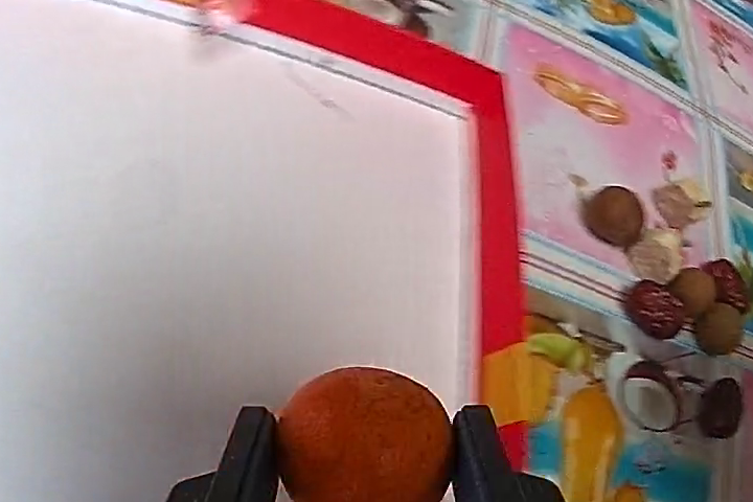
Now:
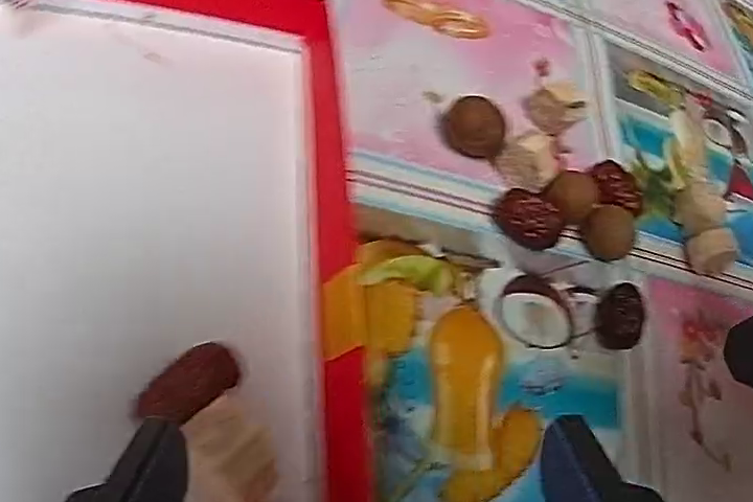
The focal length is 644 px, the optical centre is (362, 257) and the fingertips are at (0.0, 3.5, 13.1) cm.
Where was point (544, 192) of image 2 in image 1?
[671, 286]
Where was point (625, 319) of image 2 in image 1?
[724, 411]
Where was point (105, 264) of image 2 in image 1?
[280, 308]
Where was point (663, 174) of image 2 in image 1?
out of view
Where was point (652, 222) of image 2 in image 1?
[752, 320]
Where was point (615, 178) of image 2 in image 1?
[728, 277]
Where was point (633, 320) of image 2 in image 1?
[730, 413]
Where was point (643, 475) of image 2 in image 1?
out of view
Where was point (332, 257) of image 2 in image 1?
[500, 331]
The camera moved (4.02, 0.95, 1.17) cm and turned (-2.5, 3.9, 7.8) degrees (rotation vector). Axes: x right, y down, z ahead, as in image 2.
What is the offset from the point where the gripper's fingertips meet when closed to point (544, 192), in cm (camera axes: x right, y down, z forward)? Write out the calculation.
Match in image 1: (671, 286)
Lens distortion: too large to triangulate
Estimated depth ≈ 24.5 cm
Right of the camera ≈ 7.2 cm
Down from the camera ≈ -2.5 cm
From the fingertips = (right, down, depth) - fingertips = (7.2, -2.5, 24.5) - (0.0, 3.5, 13.1) = (7.2, -6.0, 11.4) cm
Between the fingers? no
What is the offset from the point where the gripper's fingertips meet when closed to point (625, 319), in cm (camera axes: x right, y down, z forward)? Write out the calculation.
Match in image 1: (724, 411)
Lens distortion: too large to triangulate
Estimated depth ≈ 22.5 cm
Right of the camera ≈ 9.8 cm
Down from the camera ≈ 2.3 cm
From the fingertips = (right, down, depth) - fingertips = (9.8, 2.3, 22.5) - (0.0, 3.5, 13.1) = (9.8, -1.2, 9.4) cm
Between the fingers? no
